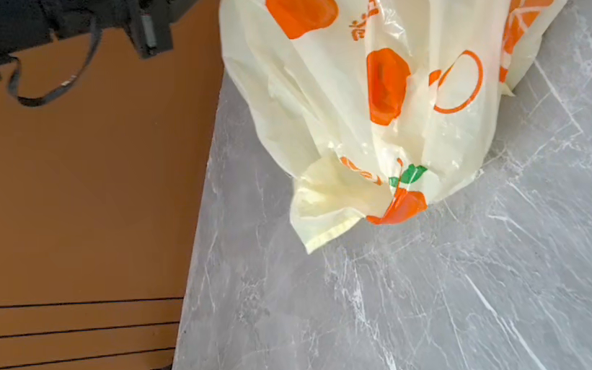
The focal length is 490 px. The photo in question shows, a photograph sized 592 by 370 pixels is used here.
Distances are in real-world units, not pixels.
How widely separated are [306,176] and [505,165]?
137 millimetres

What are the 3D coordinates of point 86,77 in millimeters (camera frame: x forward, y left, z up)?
(646, 254, 127)

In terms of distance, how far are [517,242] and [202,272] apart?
0.454 m

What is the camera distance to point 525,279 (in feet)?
0.922

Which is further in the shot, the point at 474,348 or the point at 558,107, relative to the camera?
the point at 474,348

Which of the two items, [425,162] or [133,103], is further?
[133,103]

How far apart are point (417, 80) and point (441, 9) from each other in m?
0.039

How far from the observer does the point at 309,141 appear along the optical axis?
1.155ft

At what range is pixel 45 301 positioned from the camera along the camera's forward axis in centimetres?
67.4

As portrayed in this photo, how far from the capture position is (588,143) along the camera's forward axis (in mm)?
255

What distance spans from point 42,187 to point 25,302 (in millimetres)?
136

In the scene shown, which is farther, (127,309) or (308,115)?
(127,309)

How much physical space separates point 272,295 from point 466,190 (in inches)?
10.11

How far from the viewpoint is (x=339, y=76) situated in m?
0.307

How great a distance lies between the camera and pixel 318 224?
1.149 feet

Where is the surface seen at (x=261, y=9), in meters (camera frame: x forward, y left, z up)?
(0.331, 0.021, 0.112)

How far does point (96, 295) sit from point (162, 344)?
125 millimetres

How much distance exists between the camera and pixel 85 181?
67.1 cm

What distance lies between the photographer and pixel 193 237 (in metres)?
0.761

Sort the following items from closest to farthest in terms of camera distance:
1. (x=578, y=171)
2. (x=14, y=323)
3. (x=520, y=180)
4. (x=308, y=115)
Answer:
(x=578, y=171) < (x=520, y=180) < (x=308, y=115) < (x=14, y=323)

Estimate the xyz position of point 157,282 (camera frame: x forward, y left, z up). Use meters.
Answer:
(0.746, 0.192, -0.130)

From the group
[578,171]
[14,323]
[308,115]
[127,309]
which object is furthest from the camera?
[127,309]

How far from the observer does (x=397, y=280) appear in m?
0.370
